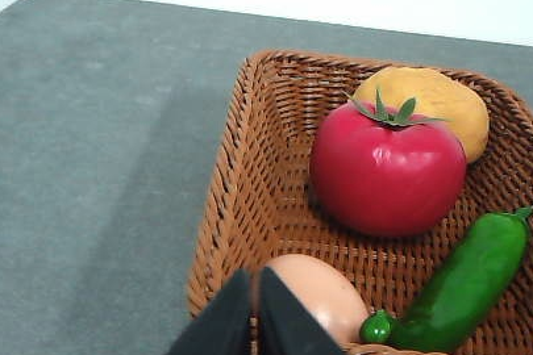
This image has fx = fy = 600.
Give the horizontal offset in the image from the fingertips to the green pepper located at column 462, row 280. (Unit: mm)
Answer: 98 millimeters to the right
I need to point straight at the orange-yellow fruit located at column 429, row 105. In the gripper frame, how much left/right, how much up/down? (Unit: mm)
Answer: 112 millimeters to the right, 42 millimeters down
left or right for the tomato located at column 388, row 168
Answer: right
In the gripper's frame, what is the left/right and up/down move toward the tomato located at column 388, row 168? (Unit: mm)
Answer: 68 millimeters to the right, 50 millimeters down
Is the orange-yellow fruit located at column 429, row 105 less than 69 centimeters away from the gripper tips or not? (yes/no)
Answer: yes
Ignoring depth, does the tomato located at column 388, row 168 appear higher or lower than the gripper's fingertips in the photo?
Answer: higher
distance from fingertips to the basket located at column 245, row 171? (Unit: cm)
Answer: 19.3 centimeters
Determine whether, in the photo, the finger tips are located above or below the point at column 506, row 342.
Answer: above
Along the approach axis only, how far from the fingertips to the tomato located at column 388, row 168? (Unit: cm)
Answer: 18.0 centimeters
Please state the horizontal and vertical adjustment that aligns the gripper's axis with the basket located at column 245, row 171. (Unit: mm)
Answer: 6 millimeters to the left, 54 millimeters down
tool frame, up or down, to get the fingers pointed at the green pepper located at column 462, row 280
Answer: down
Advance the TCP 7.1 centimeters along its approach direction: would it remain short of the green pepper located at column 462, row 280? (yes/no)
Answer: yes
